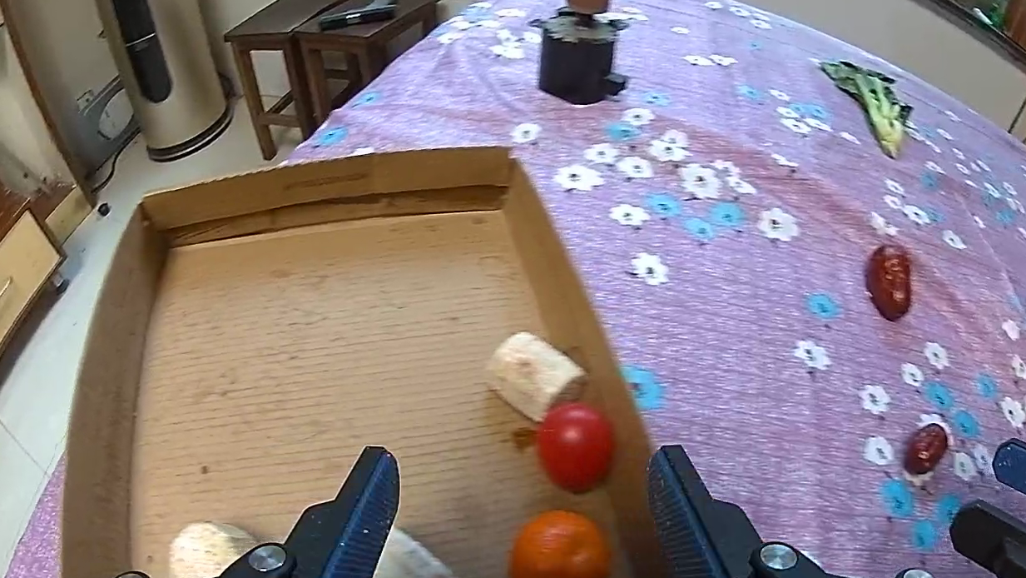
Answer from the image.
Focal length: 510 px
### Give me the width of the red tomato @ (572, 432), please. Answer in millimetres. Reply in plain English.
My estimate is 28 millimeters.

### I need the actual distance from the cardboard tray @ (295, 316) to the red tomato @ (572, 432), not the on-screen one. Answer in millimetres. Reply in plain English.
Approximately 135 millimeters.

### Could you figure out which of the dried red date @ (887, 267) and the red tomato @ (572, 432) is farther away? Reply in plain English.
The dried red date is farther.

